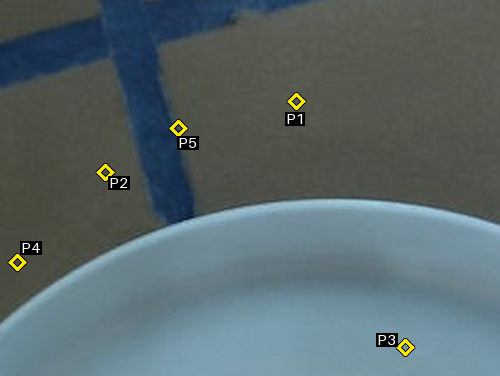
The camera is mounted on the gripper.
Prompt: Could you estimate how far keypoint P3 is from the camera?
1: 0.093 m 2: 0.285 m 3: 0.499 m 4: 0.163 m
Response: 4: 0.163 m

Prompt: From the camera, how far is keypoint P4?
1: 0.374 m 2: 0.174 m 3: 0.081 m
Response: 2: 0.174 m

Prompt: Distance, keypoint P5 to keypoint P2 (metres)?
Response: 0.018 m

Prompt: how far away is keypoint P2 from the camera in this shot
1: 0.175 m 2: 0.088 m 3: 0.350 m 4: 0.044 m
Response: 1: 0.175 m

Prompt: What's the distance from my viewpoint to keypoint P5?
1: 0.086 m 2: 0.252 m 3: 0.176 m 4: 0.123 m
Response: 3: 0.176 m

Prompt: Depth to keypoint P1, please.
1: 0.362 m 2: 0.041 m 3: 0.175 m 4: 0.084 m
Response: 3: 0.175 m

